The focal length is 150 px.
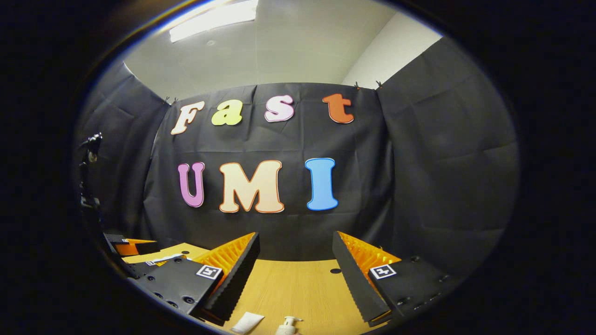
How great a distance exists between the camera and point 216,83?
229.7 cm

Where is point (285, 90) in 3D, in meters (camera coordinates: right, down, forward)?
(-0.103, -0.763, 1.070)

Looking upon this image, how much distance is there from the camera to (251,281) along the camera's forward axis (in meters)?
0.48

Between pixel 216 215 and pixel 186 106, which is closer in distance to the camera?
pixel 216 215

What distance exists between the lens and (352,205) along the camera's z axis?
0.80 metres

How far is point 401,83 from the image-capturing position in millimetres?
726

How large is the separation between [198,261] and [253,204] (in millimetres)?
774

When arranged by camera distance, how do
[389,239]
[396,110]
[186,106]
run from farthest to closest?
[186,106] > [396,110] > [389,239]

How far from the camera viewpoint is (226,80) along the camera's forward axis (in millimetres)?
2285

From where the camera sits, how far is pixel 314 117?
0.98 metres

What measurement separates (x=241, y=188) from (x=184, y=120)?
93.5 cm

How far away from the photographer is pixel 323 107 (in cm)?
101.1

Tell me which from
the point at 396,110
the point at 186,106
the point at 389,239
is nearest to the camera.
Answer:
the point at 389,239

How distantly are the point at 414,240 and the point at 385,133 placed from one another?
83.8 centimetres

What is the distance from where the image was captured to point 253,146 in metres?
0.91

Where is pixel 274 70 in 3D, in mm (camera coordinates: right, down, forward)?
(-439, -2171, 2210)

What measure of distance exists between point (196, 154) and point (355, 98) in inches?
51.79

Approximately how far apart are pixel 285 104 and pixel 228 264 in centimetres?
113.4

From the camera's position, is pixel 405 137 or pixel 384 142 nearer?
pixel 405 137

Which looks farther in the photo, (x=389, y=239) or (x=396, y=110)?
(x=396, y=110)

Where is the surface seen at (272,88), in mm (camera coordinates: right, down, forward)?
(-216, -802, 1080)

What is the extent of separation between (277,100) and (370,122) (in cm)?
72.3

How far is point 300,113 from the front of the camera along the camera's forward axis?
0.99 meters
